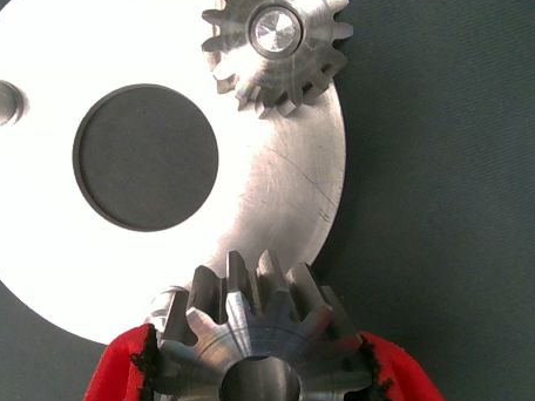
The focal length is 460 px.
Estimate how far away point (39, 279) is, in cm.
16.1
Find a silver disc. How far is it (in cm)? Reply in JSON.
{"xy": [110, 21], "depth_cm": 14.7}
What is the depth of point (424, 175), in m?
0.159
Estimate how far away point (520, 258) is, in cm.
16.3
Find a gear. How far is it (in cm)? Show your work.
Pixel: (262, 361)
Opposite edges: (160, 351), (370, 382)
Apparent span = sqrt((370 - 160)^2 + (382 - 351)^2) = 212 px
True span ≈ 3.9 cm
Distance = focal length * true span / apparent span = 460 * 3.9 / 212 = 8.5 cm
